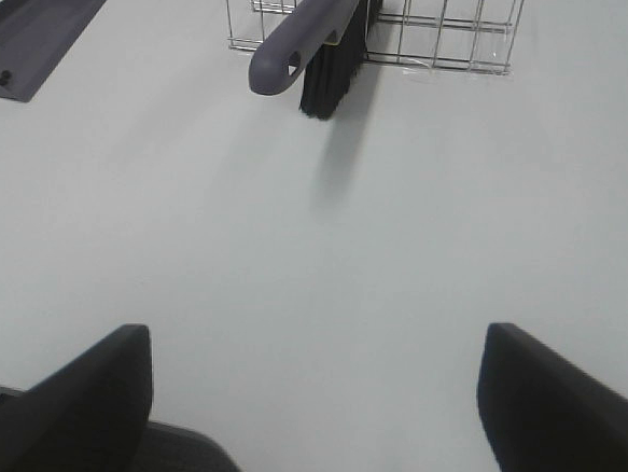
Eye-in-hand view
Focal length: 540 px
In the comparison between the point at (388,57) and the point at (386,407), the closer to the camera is the point at (386,407).
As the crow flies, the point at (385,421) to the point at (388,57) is 0.389 metres.
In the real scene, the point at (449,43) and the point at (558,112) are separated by 0.148 metres, point to point.
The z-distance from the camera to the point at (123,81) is 0.555 metres.
